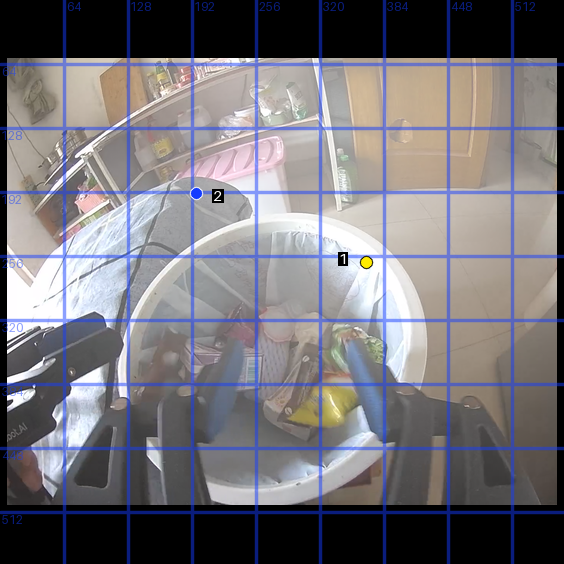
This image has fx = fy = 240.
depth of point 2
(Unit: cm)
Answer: 39.9 centimetres
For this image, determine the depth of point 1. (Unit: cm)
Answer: 18.5 centimetres
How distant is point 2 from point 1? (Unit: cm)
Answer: 34.6 centimetres
